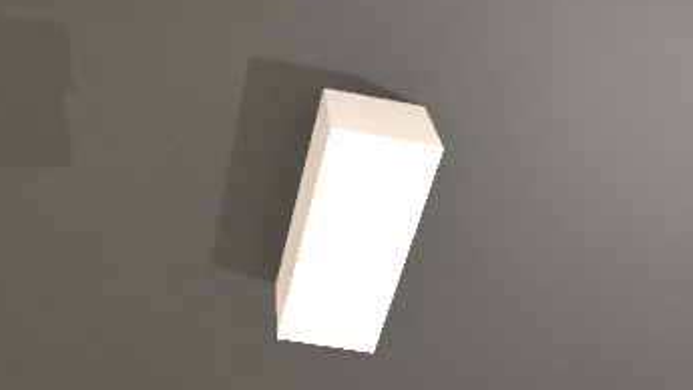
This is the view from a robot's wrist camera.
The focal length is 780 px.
Question: what depth is the spot at [539, 380] at
In mm, please. Number only.
Answer: 243

Question: Of the spot at [422, 252] and the spot at [346, 256], which is a longer way from the camera?
Answer: spot at [422, 252]

Question: How far back from the lens is the block seen at [354, 218] (mm)? Number only.
Answer: 181

Question: Could you estimate how far the spot at [465, 65] is from the camera (mm)? Number only.
Answer: 192

